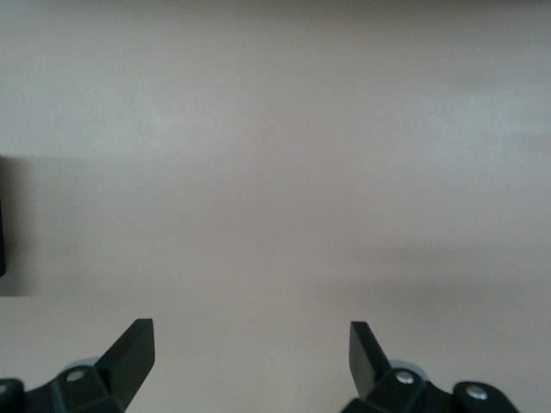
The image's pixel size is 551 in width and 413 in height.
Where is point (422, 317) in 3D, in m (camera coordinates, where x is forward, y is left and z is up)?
(0.610, -0.266, -0.202)

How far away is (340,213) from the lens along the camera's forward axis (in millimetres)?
591

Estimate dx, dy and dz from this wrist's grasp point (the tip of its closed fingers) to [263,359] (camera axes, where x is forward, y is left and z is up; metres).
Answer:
(0.460, 0.017, -0.225)

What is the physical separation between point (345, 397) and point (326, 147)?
0.472 meters

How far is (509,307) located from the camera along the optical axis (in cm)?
60.6

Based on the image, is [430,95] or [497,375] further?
[497,375]

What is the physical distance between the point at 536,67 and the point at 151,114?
66.0 centimetres

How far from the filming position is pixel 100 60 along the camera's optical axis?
22.28 inches

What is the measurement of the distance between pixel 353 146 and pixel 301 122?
0.099 meters

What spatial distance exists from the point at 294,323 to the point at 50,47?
0.646 m

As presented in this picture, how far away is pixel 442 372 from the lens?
621 mm

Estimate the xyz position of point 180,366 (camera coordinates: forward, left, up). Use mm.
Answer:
(627, 184, -302)

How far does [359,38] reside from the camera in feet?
1.828

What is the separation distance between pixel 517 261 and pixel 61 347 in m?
0.861

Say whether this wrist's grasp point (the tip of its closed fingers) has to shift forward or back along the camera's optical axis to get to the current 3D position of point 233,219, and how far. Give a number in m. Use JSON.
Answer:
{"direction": "forward", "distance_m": 0.430}

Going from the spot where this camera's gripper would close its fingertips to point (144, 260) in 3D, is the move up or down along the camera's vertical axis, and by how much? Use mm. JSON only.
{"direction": "down", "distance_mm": 36}

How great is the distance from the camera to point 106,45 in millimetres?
563

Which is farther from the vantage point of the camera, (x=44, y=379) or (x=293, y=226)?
(x=44, y=379)

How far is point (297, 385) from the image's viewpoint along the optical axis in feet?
2.061

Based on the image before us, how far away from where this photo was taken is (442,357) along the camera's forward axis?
618mm

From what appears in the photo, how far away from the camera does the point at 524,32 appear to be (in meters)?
0.553

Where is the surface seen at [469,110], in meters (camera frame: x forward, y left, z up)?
(0.568, -0.330, 0.167)

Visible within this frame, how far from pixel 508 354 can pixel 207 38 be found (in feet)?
2.587

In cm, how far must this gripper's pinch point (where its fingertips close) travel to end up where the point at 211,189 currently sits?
44.7
